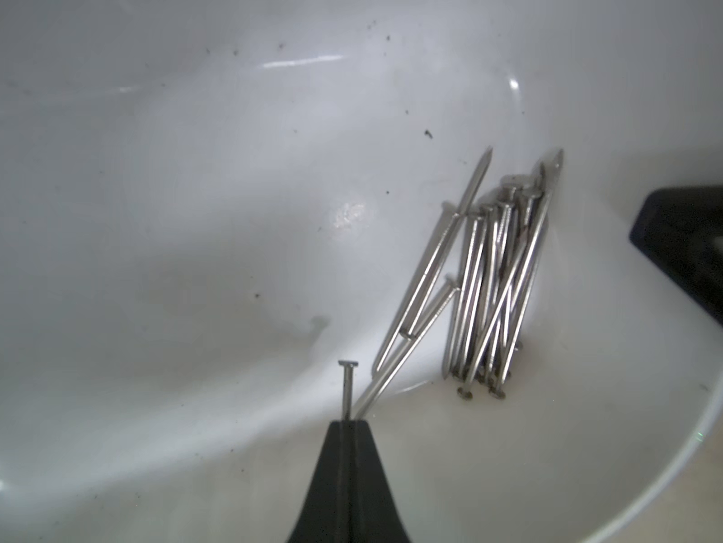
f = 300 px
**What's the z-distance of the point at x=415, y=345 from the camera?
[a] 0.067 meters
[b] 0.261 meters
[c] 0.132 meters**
[c]

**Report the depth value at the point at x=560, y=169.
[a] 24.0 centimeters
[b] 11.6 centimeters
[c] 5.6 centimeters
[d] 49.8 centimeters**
[b]

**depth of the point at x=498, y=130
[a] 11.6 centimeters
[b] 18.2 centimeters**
[a]

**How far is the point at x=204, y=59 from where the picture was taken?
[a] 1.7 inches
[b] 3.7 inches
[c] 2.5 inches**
[b]

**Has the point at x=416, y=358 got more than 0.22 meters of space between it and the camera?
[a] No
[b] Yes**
[a]

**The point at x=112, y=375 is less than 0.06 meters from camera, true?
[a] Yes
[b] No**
[b]

